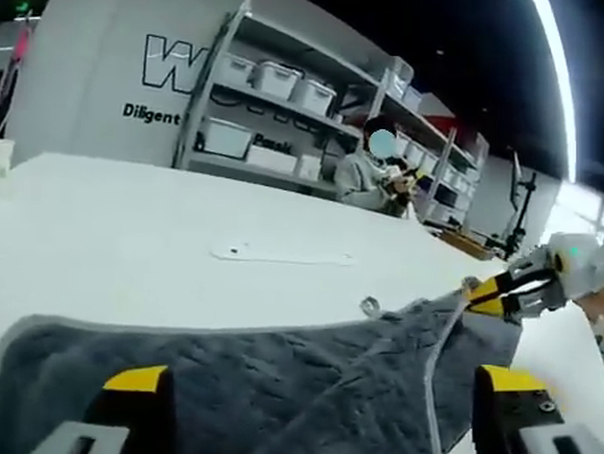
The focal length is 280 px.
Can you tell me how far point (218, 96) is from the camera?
7.444 feet

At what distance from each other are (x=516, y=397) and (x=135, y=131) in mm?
2591

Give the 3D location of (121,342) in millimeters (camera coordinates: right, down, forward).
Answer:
(-123, 74, 149)

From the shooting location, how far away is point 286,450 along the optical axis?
4.49 inches

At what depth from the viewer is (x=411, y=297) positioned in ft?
1.338

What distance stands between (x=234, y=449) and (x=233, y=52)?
2.706 m

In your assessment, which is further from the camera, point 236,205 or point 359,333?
point 236,205

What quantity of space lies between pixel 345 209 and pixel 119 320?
102.0cm

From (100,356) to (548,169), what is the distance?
21.938ft

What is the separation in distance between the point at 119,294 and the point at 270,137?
8.856 ft

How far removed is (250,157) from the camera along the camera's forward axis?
224.8cm

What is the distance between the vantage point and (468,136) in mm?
4328

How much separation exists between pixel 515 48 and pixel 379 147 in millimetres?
2076

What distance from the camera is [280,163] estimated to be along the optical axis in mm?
2476

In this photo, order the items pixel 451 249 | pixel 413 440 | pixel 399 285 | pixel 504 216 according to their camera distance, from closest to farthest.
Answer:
1. pixel 413 440
2. pixel 399 285
3. pixel 451 249
4. pixel 504 216

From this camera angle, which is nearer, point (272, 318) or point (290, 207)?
point (272, 318)

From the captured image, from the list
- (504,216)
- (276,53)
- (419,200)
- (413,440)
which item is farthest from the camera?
(504,216)

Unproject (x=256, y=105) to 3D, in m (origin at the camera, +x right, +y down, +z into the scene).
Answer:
(-0.449, -1.158, 2.494)

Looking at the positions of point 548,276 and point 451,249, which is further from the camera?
point 451,249

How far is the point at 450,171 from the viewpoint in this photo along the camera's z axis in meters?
3.585

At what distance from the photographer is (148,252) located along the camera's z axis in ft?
0.941

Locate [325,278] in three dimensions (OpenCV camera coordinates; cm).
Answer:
(3.2, 7.1, 38.2)

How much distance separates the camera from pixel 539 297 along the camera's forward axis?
239 millimetres
